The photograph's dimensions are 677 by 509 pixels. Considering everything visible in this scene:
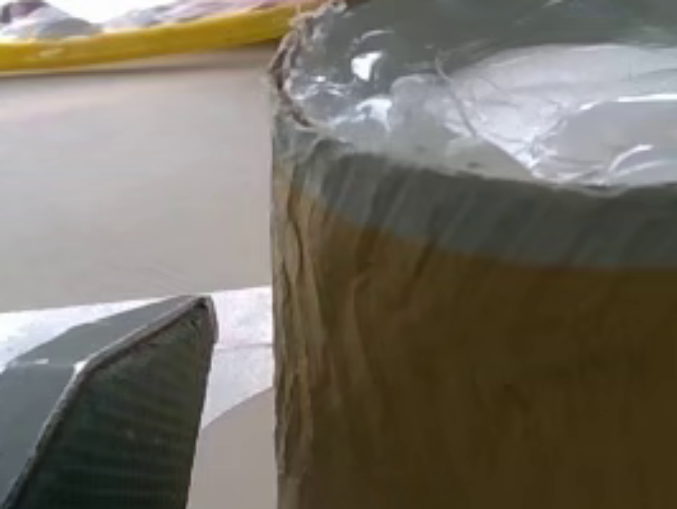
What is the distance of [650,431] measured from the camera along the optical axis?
0.068 m

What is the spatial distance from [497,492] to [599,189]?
2.4 centimetres

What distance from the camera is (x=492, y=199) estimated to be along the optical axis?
0.066 meters

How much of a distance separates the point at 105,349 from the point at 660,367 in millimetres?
43

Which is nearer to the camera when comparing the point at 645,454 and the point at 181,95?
the point at 645,454

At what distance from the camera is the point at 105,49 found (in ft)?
1.178

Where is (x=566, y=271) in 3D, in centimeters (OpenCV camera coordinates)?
(1.5, 0.1, 6.5)

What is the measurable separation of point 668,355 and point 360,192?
24 mm

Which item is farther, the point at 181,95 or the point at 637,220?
the point at 181,95

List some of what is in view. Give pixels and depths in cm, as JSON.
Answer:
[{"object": "upturned paper cup", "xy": [609, 418], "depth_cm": 6.8}]

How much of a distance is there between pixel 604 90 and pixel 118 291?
166 millimetres

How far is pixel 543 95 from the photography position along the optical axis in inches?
3.16

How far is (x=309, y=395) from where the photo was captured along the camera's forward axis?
8.5 centimetres

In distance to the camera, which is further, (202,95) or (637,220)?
(202,95)

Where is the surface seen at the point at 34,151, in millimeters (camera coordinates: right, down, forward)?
(-88, -30, 311)

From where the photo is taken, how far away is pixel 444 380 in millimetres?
72

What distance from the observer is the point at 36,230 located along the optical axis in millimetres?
263

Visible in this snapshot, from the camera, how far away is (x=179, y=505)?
0.302 feet
